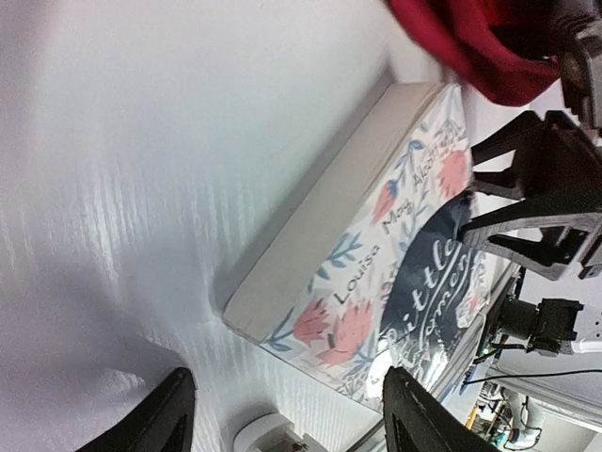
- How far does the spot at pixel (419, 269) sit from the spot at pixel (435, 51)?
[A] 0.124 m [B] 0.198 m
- [A] 0.124 m
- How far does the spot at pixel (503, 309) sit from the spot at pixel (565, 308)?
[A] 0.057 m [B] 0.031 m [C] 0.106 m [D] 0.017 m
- [C] 0.106 m
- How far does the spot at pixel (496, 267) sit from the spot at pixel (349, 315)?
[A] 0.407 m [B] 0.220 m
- [A] 0.407 m
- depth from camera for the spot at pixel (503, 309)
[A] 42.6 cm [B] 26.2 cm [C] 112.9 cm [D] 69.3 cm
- [A] 42.6 cm
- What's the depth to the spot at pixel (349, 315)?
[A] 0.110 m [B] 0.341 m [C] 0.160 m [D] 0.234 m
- [A] 0.110 m
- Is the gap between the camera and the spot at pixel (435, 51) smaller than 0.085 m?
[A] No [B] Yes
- [A] No
